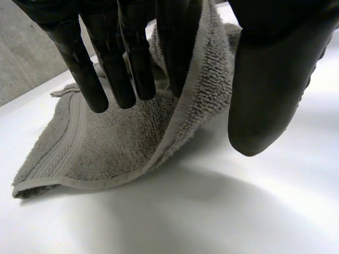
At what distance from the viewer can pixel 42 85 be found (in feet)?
2.108

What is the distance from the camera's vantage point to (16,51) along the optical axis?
60.1 centimetres

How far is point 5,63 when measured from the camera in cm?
58.7

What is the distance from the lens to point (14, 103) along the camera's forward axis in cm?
58.1

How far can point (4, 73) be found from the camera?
23.22 inches

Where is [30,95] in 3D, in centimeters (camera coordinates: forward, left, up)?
(59.1, 40.0, 9.6)

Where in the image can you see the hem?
[183,116]

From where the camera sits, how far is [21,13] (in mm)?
595

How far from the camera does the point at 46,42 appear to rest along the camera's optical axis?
2.136ft

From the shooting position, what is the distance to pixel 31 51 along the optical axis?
2.056 feet
